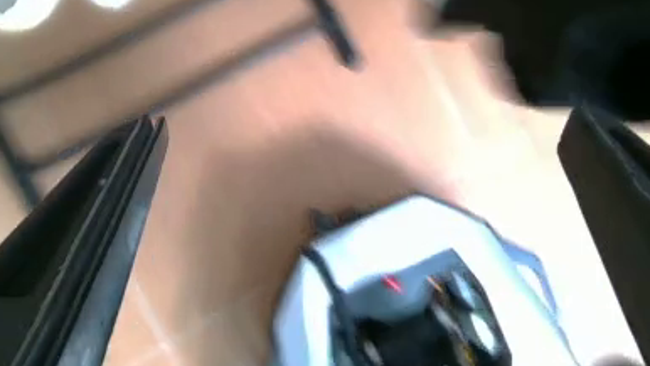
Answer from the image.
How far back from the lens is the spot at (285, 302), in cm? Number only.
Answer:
103.4
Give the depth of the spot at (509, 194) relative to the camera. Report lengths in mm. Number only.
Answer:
1349
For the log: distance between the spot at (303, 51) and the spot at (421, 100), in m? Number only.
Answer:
0.303
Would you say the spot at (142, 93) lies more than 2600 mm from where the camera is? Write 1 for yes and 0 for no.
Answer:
0
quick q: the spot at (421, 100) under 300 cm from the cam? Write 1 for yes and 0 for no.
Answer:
1
